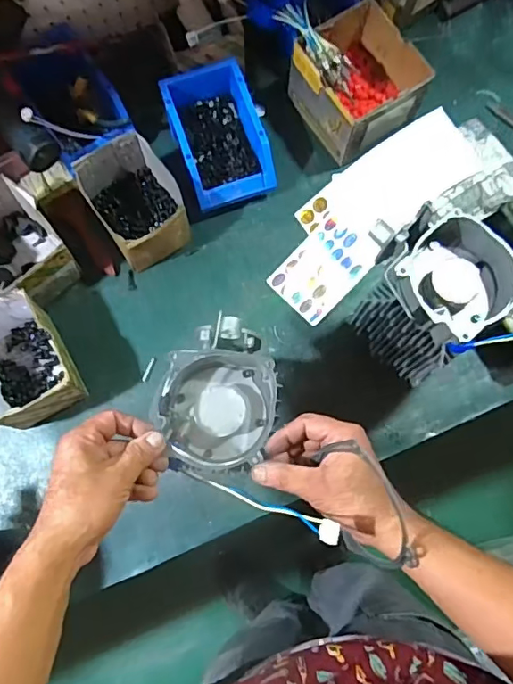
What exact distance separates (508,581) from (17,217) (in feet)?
2.375

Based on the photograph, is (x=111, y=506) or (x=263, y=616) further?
(x=263, y=616)

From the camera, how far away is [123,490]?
1.428ft

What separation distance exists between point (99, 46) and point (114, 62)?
2.7 cm

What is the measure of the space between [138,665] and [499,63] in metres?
1.477

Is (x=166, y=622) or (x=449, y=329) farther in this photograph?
(x=166, y=622)

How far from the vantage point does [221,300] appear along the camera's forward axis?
0.758 metres

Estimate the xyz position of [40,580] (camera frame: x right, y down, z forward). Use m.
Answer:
(-0.154, 0.170, 0.364)

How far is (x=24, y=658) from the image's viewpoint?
338mm

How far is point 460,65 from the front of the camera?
84.1 cm

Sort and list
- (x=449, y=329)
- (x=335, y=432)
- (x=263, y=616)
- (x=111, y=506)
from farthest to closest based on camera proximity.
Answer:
1. (x=263, y=616)
2. (x=449, y=329)
3. (x=335, y=432)
4. (x=111, y=506)

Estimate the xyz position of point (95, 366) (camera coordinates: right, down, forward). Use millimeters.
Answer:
(-226, 35, 736)

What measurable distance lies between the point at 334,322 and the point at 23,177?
1.604 feet

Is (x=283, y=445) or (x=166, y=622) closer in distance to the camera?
(x=283, y=445)

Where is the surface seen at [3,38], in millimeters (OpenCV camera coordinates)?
(-335, -399, 706)

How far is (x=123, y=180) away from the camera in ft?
2.546

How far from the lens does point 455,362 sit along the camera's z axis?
29.33 inches

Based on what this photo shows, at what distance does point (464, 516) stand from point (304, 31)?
122.3 centimetres

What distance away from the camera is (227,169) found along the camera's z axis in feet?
2.528

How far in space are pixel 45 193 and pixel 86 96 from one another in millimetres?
153

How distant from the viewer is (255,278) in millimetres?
766

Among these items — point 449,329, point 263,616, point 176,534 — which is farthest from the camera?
point 263,616

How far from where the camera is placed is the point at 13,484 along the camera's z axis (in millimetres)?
686
